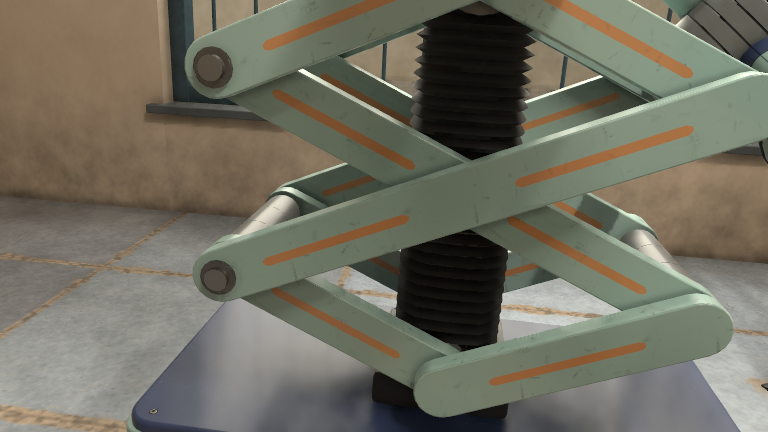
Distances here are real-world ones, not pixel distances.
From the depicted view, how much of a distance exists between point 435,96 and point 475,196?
112mm

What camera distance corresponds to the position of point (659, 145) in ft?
1.548

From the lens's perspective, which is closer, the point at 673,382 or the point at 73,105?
the point at 673,382

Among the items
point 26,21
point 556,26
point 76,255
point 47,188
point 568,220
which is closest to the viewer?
point 556,26

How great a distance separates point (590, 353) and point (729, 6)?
0.377 meters

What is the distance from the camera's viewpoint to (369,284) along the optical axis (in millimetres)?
1405

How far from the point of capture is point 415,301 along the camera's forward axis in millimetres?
610

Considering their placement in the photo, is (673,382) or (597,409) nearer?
(597,409)

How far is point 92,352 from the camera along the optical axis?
107.2 centimetres

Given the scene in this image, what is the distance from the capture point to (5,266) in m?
1.403

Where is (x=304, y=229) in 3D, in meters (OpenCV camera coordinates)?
(-0.070, 0.012, 0.531)

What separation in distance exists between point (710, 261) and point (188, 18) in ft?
5.316

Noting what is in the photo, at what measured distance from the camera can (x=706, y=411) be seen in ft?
2.160

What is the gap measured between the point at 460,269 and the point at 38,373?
0.793 meters

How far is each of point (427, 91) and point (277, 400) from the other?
1.147ft

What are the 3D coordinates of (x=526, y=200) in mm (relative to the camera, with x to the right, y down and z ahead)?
(117, -13, 498)

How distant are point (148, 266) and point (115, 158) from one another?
538 millimetres

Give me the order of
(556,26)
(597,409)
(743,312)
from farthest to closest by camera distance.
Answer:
(743,312) > (597,409) > (556,26)

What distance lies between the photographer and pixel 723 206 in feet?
5.354

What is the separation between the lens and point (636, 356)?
1.728 feet

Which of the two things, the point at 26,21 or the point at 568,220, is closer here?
the point at 568,220

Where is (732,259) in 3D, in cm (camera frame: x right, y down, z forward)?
(96.3, 12.0, 167.1)

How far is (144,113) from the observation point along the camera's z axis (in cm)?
176.5
